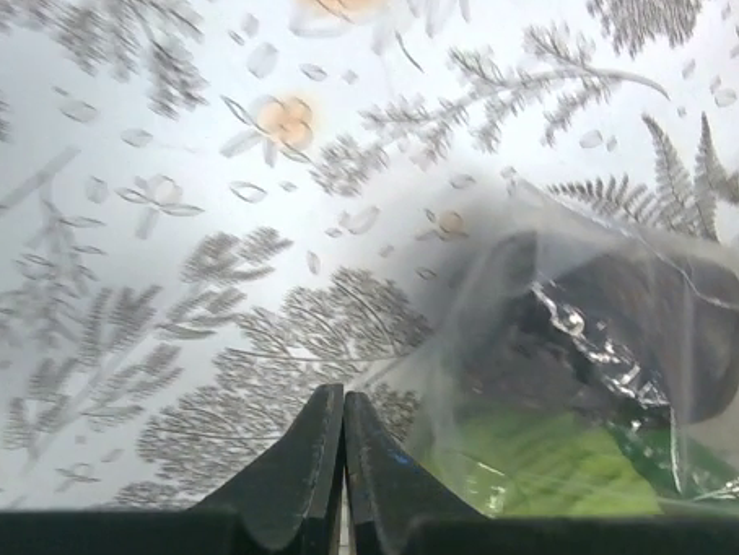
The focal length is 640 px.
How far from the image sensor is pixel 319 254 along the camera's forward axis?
0.206 meters

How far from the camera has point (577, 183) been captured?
9.21 inches

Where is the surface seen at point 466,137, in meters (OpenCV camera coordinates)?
(0.031, -0.045, 0.210)

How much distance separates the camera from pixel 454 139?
0.685 feet

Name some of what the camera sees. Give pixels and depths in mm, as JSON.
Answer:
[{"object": "floral table", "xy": [87, 254], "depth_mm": 178}]

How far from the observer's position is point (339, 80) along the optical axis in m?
0.188

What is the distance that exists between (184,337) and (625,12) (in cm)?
17.7

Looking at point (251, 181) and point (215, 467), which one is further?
point (215, 467)

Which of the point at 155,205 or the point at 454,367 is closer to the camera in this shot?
the point at 155,205

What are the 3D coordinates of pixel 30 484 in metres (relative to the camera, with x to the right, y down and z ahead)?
(-0.110, 0.067, 0.197)

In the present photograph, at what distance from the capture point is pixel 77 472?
20.2 cm

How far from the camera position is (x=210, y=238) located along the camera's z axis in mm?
190

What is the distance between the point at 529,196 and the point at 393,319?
0.065 m

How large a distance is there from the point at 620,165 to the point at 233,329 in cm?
15.1

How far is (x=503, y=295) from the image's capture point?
0.228 meters

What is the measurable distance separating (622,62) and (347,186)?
10.4 cm

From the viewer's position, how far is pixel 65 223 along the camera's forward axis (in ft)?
0.568

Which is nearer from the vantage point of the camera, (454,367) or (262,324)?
(262,324)
